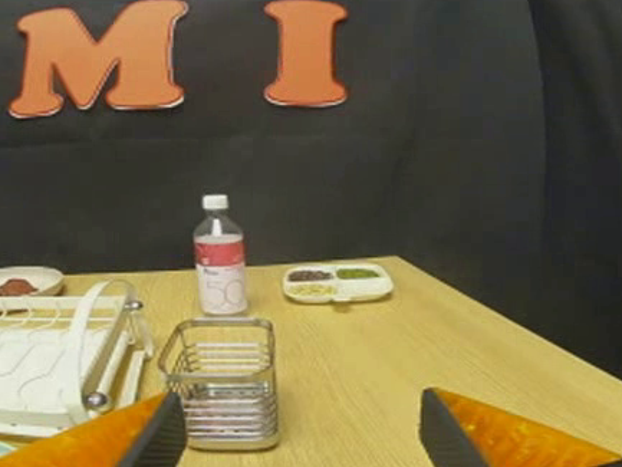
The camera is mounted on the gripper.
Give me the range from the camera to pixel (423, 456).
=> Roughly 281 mm.
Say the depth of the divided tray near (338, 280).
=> It's about 674 mm away.
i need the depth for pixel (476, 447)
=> The depth is 101 mm.
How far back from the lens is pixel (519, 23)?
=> Maybe 827 mm.
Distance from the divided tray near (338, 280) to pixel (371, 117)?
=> approx 390 mm
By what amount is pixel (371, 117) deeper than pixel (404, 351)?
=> Close to 401 mm.
